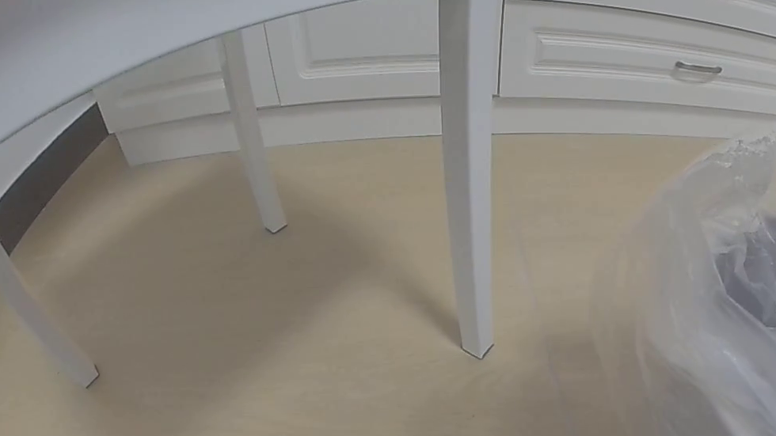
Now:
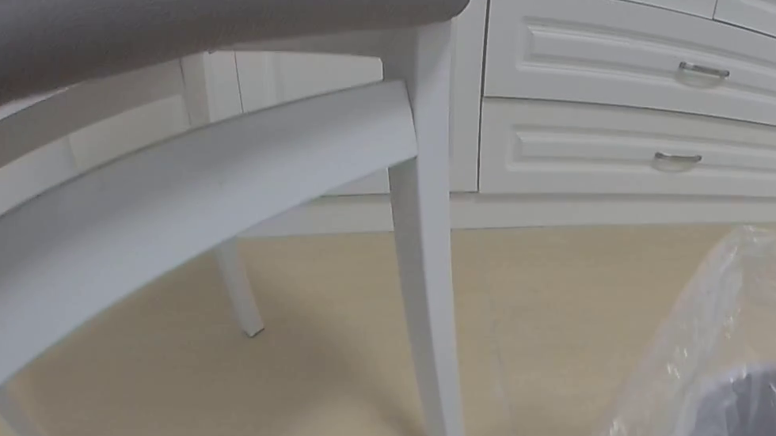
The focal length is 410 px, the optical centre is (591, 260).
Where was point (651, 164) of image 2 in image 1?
[671, 74]
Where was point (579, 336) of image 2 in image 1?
[599, 230]
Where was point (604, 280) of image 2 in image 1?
[624, 182]
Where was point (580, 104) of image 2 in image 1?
[602, 9]
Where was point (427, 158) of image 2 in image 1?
out of view
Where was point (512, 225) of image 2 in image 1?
[532, 132]
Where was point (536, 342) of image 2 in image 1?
[558, 234]
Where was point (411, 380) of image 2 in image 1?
[435, 266]
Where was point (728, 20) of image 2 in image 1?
out of view
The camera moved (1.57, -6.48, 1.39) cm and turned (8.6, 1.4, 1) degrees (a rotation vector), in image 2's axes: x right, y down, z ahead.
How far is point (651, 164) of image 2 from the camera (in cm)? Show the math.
In image 1: (671, 74)
Lens distortion: too large to triangulate
Depth by eye ≈ 82.2 cm
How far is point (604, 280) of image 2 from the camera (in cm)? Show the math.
In image 1: (624, 182)
Lens distortion: small
With the camera's turn undone = (624, 182) rotated by (-8.6, -1.4, -1) degrees = (613, 244)
Disparity in y = 244 - 280 = -36 px
Pixels from centre = 244 - 260 = -16 px
Depth = (focal length · move down - pixels from centre · move ahead) / disparity = (410 · (-6.48) - (-16) · 1.39) / (-36) = (-2656.8 - (-22.24)) / (-36) = -2634.56 / (-36) = 73.2 cm
